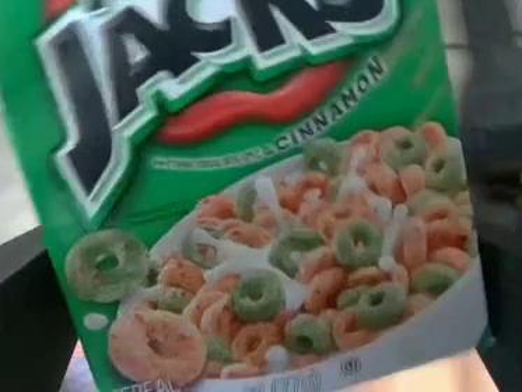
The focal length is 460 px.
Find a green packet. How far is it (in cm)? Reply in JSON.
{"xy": [206, 18], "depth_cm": 7.1}
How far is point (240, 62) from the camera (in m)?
0.071
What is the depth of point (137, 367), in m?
0.076
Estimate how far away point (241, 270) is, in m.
0.074
